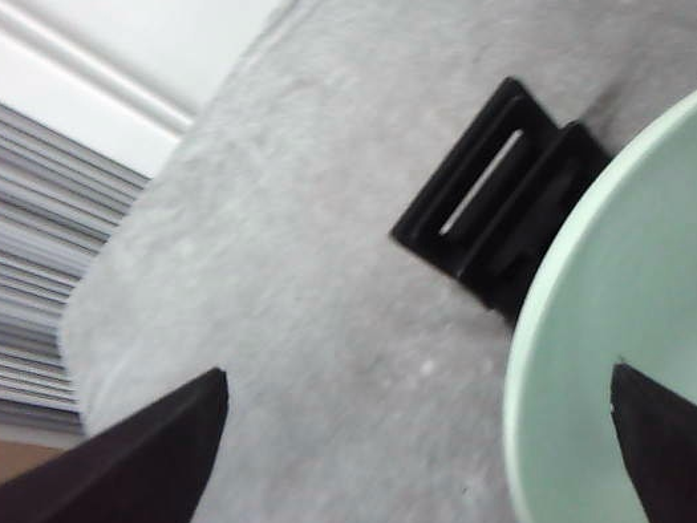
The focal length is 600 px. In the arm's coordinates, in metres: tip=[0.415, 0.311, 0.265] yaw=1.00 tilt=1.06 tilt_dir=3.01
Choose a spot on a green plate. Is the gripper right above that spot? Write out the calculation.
Green plate: at (688, 270)
Where the gripper would land: (608, 468)
Offset right in the picture ≈ 0.040 m
Offset up in the picture ≈ 0.055 m
Picture right, in the arm's axes = (cos(yaw), sin(yaw)) = (cos(1.00), sin(1.00)) = (0.540, 0.841)
Picture up, in the arm's axes = (-sin(yaw), cos(yaw)) = (-0.841, 0.540)
Move = offset right · picture right + offset up · picture up = 0.040 · (0.540, 0.841) + 0.055 · (-0.841, 0.540) = (-0.025, 0.063) m
New position = tip + move = (0.415, 0.311) + (-0.025, 0.063) = (0.390, 0.374) m
Length of the move = √((-0.025)² + 0.063²) = 0.068 m
Lined up (within 0.02 m)? 0.068 ≥ 0.02, so no
